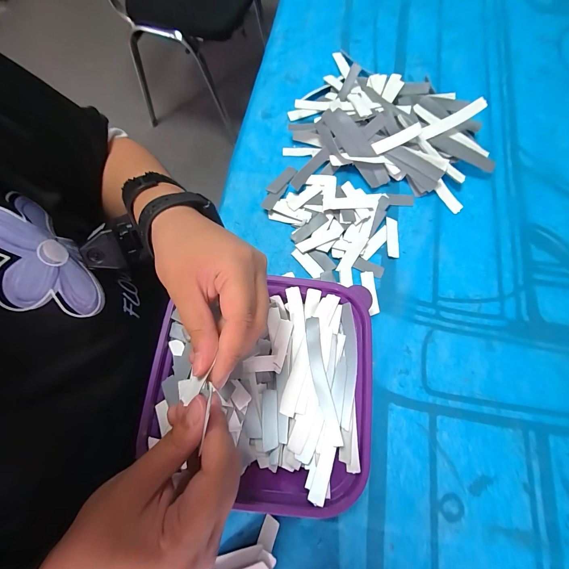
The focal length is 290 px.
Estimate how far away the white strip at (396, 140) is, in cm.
33.5
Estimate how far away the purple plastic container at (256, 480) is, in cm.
26.2
